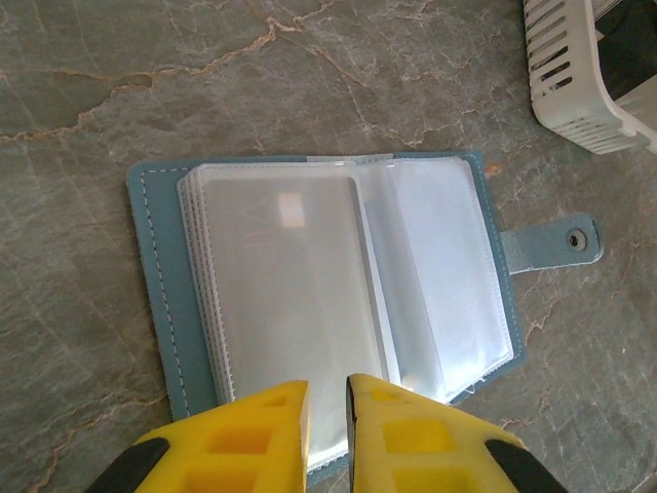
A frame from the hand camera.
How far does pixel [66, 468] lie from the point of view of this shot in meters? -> 0.096 m
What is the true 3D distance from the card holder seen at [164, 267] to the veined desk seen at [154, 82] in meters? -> 0.058 m
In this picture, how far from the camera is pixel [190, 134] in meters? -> 0.127 m
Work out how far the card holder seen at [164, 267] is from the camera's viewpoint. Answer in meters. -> 0.110 m
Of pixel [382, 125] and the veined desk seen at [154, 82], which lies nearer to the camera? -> the veined desk seen at [154, 82]
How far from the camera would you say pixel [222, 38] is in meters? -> 0.139 m
